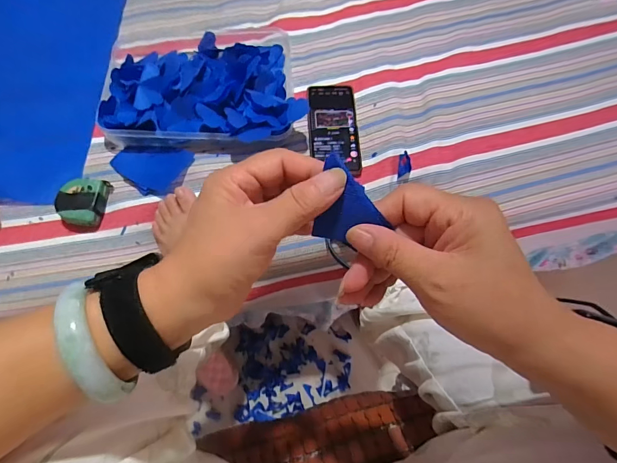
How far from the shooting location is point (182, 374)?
1.125 feet

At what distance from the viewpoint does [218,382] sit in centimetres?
85.9

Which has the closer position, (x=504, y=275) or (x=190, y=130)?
(x=504, y=275)

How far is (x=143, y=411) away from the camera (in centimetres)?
27.8

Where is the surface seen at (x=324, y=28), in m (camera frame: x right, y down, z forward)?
(0.026, -0.364, 0.652)

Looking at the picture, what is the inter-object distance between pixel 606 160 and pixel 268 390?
787 millimetres

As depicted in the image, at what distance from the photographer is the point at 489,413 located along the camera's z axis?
0.306m

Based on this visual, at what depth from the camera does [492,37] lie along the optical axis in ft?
2.144

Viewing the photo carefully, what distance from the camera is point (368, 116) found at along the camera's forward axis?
58.9 centimetres

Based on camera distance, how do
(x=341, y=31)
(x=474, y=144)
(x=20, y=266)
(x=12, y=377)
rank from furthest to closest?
1. (x=341, y=31)
2. (x=474, y=144)
3. (x=20, y=266)
4. (x=12, y=377)

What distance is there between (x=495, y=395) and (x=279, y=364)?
25.94 inches

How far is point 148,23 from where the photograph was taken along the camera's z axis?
64.0cm

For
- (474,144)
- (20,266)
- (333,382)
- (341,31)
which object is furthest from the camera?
(333,382)

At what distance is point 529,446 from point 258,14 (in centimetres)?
72.5

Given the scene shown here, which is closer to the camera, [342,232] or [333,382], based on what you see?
[342,232]

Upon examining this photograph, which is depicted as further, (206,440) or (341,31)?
(341,31)

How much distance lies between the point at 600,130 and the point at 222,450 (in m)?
0.722

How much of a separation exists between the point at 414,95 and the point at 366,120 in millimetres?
94

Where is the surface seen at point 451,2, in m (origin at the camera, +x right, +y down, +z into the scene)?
(0.253, -0.413, 0.681)

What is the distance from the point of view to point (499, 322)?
18.3cm

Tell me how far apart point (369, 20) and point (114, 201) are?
1.793 ft

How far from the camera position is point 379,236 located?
8.37 inches

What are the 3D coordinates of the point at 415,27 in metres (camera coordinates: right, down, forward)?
(0.185, -0.360, 0.659)
